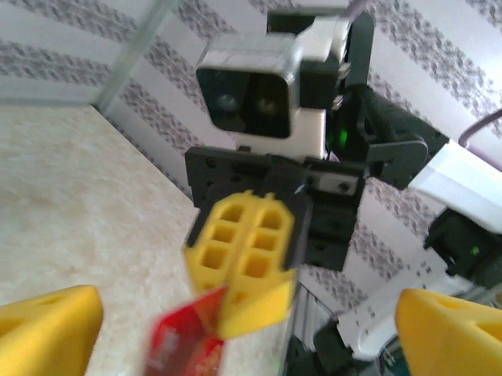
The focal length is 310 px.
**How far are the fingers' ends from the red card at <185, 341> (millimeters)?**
31 mm

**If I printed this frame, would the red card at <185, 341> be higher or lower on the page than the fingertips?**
lower

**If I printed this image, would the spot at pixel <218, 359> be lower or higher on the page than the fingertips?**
lower

